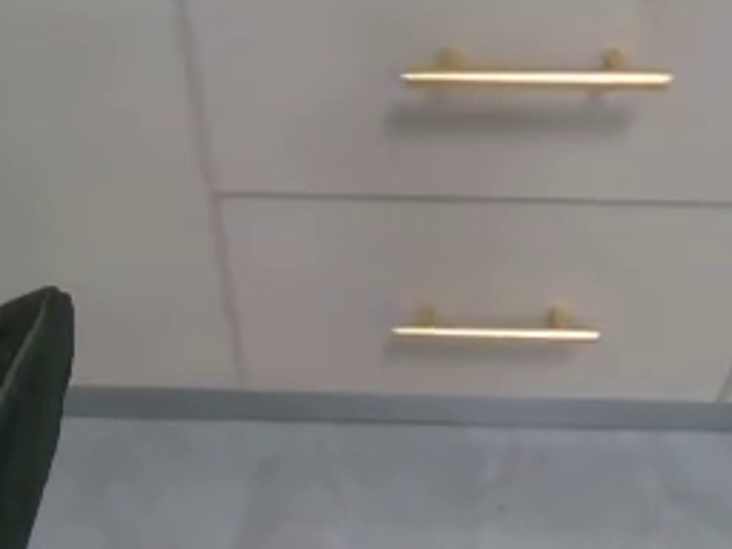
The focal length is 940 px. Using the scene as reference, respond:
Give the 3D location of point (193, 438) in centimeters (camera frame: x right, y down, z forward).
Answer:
(-16.0, 15.3, 85.6)

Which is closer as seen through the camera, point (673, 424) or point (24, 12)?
point (24, 12)

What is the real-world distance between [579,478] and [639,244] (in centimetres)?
27.1

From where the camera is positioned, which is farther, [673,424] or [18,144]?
[673,424]

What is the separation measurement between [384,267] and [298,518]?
261mm

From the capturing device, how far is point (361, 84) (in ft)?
1.878

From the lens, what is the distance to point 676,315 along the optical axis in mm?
708

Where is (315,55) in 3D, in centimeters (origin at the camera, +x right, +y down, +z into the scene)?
(-2.9, -12.7, 55.9)

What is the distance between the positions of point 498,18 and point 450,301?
0.230m

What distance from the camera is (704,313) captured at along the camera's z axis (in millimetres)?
705

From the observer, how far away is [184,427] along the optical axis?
0.865 m

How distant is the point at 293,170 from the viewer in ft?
2.027

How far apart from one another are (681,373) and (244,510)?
0.387 metres

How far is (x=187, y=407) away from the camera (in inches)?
34.10

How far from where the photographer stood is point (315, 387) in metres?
0.767

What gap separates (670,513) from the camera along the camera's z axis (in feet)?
2.663

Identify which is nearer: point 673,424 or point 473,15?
point 473,15

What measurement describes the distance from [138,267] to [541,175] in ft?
0.964

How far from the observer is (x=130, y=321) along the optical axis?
72.4 cm

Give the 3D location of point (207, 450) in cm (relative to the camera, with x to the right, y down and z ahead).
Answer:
(-14.5, 16.2, 84.5)

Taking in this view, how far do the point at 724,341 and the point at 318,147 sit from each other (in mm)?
361
